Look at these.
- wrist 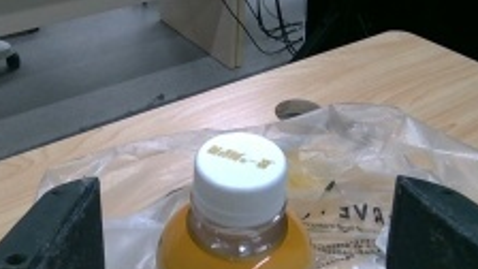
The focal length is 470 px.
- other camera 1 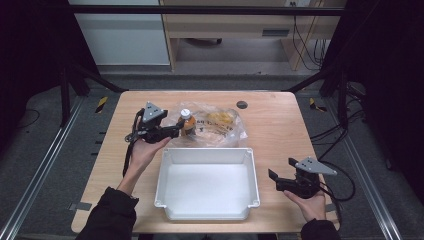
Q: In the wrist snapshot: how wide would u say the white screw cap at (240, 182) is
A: 0.028 metres
